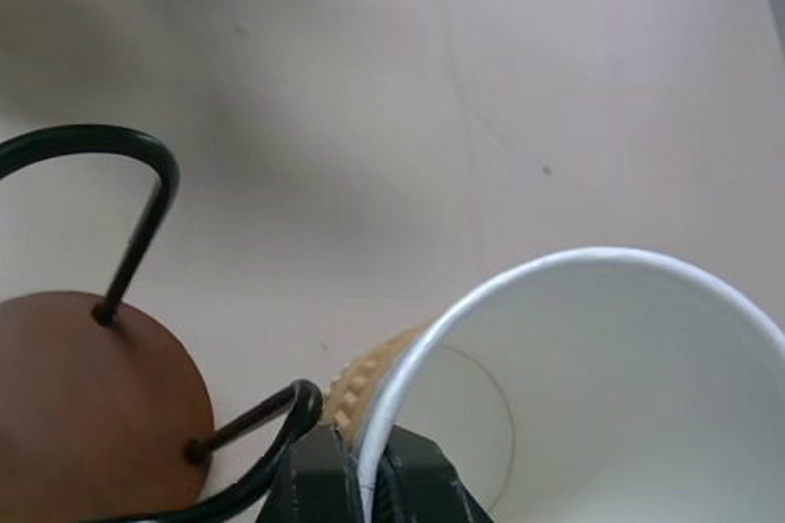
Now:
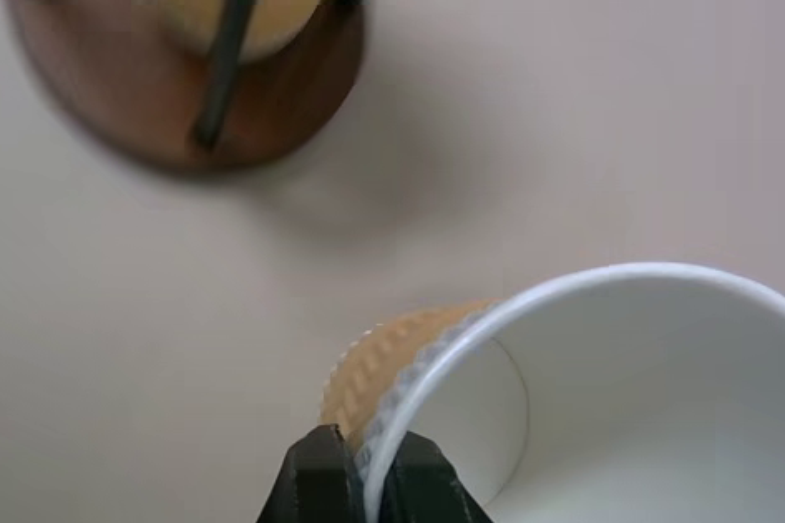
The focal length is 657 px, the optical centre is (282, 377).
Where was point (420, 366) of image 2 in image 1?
moved
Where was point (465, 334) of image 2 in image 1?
moved
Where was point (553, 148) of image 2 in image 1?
hidden
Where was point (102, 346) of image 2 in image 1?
out of view
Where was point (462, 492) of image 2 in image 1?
on the gripper
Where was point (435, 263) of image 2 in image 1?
out of view
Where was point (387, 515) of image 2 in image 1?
on the gripper
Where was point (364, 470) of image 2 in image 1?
on the gripper
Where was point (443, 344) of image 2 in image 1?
moved
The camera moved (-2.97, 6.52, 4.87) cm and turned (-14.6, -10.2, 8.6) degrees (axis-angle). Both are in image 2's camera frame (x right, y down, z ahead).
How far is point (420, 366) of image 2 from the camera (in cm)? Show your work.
In image 1: it moved, so can't triangulate
Depth ≈ 7.6 cm
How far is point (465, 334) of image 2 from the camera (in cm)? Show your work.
In image 1: it moved, so can't triangulate
Depth ≈ 7.5 cm
